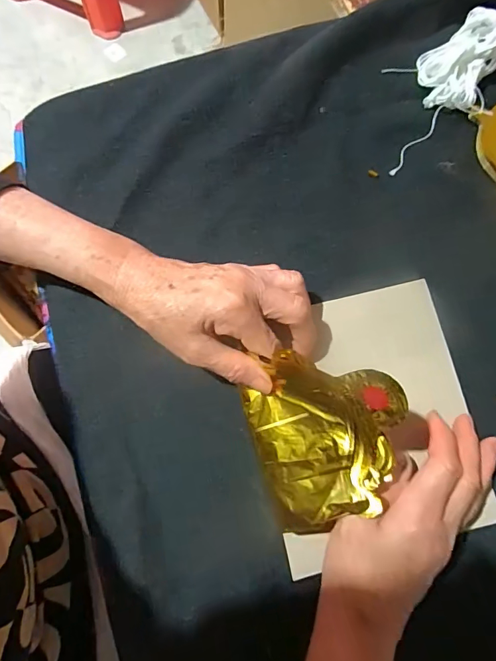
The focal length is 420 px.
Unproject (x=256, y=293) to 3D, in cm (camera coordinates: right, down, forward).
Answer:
(0.6, -2.7, 29.9)

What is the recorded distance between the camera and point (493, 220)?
36.4 centimetres

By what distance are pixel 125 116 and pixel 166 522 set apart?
0.340 m

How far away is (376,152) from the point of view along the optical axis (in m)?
0.373

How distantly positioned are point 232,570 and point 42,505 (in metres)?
0.171

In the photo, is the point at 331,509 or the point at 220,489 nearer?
the point at 331,509

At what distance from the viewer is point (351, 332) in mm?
354

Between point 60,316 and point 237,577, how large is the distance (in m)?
0.237

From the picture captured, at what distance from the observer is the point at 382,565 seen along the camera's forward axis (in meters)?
0.264

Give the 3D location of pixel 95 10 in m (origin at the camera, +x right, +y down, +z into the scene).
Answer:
(-0.411, -0.864, 1.080)

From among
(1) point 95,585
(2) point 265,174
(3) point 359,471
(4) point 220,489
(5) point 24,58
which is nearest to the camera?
(3) point 359,471

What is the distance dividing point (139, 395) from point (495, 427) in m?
0.282

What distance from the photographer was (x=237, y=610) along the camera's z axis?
1.032 feet

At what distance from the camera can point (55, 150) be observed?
362 millimetres

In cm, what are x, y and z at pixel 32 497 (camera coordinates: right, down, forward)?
(-18.0, 13.8, 36.2)

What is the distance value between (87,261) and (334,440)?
0.208m

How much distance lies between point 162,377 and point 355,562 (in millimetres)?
184

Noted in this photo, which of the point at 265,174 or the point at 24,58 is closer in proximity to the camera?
the point at 265,174

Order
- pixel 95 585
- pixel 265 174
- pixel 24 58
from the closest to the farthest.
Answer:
pixel 265 174 < pixel 95 585 < pixel 24 58

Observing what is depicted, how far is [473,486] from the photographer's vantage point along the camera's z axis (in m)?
0.300

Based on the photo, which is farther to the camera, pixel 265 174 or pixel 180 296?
pixel 265 174

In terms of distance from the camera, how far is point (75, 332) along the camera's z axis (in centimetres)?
34.1

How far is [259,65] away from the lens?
14.91 inches
